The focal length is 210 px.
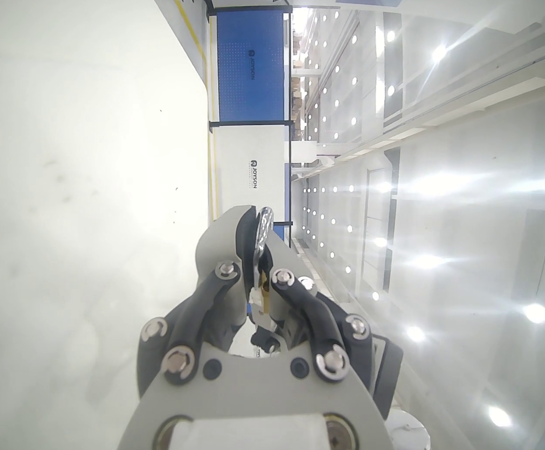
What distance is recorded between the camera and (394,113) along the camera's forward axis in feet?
14.802

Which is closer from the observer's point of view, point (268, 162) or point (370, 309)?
point (268, 162)

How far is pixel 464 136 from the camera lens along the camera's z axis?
3189 millimetres

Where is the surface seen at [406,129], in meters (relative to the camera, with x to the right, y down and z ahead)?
(2.550, -1.821, 3.941)

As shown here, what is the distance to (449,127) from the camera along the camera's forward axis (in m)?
3.453

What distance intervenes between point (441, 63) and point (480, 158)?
1851 mm

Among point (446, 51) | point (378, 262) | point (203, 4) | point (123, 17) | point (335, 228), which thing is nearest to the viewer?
point (123, 17)

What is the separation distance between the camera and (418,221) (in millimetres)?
4049

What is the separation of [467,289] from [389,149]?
330.8cm

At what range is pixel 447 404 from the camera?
326.5 centimetres

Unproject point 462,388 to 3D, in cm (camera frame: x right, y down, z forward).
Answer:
(304.3, 260.9, 305.6)

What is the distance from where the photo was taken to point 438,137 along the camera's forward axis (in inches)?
144.51

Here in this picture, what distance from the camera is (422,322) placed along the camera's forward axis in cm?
384.5

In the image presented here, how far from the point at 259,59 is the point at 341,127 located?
4.523 meters

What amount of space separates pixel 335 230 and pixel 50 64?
285.63 inches

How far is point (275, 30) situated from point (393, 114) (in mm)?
3288

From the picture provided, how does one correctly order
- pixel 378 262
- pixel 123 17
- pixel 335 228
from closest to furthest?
pixel 123 17, pixel 378 262, pixel 335 228

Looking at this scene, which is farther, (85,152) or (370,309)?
(370,309)

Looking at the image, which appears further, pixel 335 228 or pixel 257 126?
pixel 335 228

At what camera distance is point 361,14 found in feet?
16.380

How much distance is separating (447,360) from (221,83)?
5.583m

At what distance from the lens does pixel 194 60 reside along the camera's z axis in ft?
7.283

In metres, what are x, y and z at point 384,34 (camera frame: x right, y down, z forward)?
(2.610, -4.401, 4.589)
